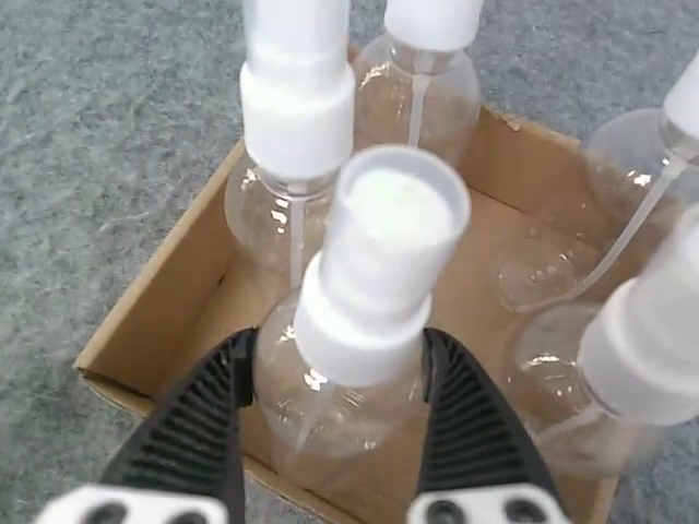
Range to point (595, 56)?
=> approximately 29.2 cm
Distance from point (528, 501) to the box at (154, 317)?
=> approximately 13.6 cm
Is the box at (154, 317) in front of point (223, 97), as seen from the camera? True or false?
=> true
